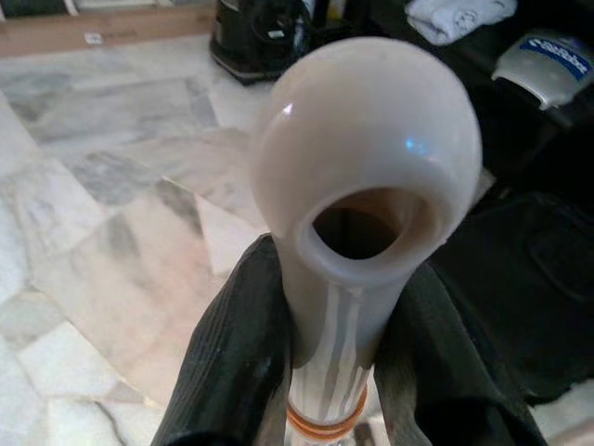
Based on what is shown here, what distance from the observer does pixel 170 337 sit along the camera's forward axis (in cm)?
83.5

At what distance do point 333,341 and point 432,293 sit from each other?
20 mm

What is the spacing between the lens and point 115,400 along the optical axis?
759 mm

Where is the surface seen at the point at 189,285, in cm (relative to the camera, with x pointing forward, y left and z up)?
(90.9, 26.1, -15.4)

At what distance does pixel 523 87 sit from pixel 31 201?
121.0cm

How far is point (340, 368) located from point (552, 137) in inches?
38.83

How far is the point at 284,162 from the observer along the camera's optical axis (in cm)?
6.3

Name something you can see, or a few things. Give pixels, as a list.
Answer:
- pale broom handle [366,158]

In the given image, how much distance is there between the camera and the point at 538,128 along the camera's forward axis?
86.7 centimetres

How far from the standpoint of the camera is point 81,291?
2.831 feet

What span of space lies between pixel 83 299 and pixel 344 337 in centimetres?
94.1

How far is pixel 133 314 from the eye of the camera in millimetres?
851

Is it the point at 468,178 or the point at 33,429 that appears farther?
the point at 33,429

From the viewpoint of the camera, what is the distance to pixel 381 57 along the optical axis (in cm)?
6.1

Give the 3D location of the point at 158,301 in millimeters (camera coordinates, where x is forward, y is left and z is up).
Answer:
(875, 325, -185)

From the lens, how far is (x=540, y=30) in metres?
0.912

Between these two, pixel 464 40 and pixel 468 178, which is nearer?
pixel 468 178

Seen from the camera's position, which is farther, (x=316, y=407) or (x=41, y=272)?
(x=41, y=272)
